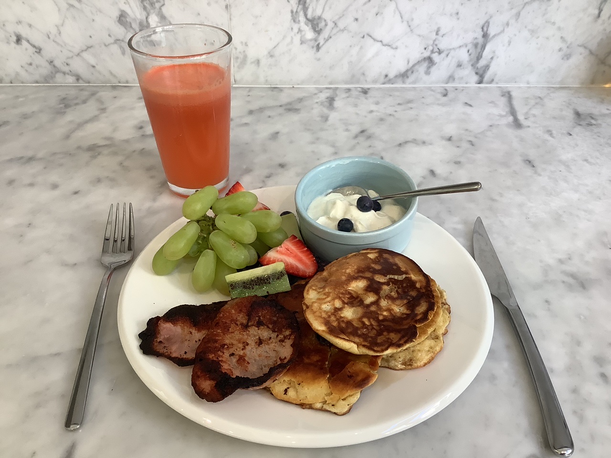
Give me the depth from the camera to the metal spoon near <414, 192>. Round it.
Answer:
57 centimetres
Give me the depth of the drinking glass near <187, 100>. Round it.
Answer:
60 centimetres
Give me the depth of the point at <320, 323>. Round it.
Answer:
48 centimetres
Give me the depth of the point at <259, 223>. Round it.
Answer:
57 centimetres
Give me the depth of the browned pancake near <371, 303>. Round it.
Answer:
50 centimetres
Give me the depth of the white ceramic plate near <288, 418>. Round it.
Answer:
45 centimetres
